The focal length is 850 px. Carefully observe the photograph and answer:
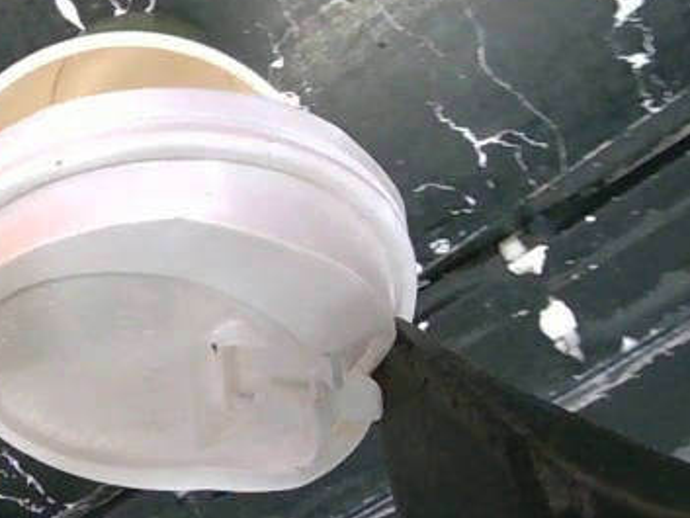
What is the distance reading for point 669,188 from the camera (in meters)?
0.333

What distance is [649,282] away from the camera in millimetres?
349

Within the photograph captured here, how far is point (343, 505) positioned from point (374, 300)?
0.855 feet

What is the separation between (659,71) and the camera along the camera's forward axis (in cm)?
30.8

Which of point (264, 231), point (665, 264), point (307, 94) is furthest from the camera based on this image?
point (665, 264)

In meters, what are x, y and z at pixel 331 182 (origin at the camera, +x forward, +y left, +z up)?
(0.124, 0.002, 0.011)

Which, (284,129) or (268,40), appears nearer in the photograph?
(284,129)

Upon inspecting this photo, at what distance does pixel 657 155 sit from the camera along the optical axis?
32.5 cm

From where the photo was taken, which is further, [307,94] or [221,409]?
[307,94]

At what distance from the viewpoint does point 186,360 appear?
130 millimetres

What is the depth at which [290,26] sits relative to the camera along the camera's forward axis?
10.87 inches

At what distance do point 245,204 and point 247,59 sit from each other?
17.5 cm

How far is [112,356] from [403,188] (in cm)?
19.4

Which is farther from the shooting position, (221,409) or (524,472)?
(221,409)

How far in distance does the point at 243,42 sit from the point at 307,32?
2.1 cm

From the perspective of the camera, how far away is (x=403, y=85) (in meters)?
0.293

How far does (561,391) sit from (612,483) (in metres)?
0.289

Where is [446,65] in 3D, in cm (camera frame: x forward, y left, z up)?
(29.3, -3.3, 6.5)

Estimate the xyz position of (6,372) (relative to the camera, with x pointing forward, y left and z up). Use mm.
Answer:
(129, 54, -18)

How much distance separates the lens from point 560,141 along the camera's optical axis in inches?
12.32

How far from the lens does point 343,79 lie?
0.943ft

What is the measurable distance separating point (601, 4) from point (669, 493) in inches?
9.62

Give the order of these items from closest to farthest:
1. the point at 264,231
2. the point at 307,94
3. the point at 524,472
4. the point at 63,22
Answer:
the point at 524,472 → the point at 264,231 → the point at 63,22 → the point at 307,94
